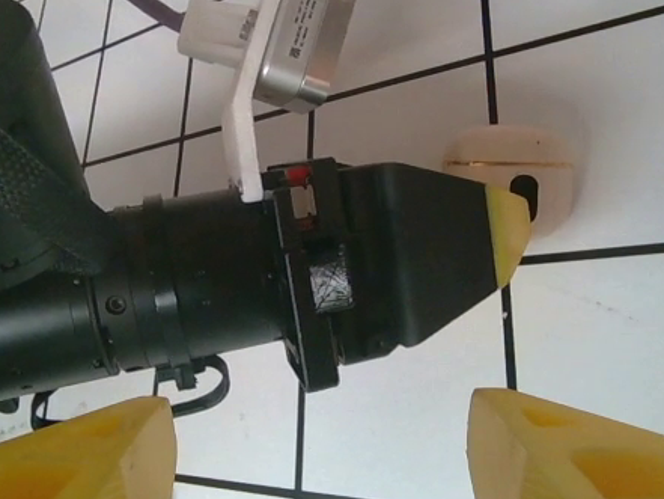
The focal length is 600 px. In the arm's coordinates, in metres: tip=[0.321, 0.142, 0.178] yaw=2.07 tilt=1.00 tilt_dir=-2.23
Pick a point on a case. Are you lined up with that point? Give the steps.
Case: at (509, 151)
Where the gripper would land, going straight down: (556, 443)
Offset right in the image ≈ 0.007 m (as if seen from straight overhead; perspective puts the point's pixel left of the landing spot)
Offset up in the image ≈ 0.109 m
Image right, in the arm's axes = (cos(yaw), sin(yaw)) = (cos(2.07), sin(2.07)) = (-0.479, 0.878)
Image up, in the arm's axes = (-sin(yaw), cos(yaw)) = (-0.878, -0.479)
Move = offset right × image right + offset up × image up = 0.007 × (-0.479, 0.878) + 0.109 × (-0.878, -0.479) = (-0.099, -0.046) m
New position = tip + move = (0.321, 0.142) + (-0.099, -0.046) = (0.222, 0.096) m
Distance to move = √((-0.099)² + (-0.046)²) = 0.109 m
Lined up (within 0.02 m)? 0.109 ≥ 0.02, so no
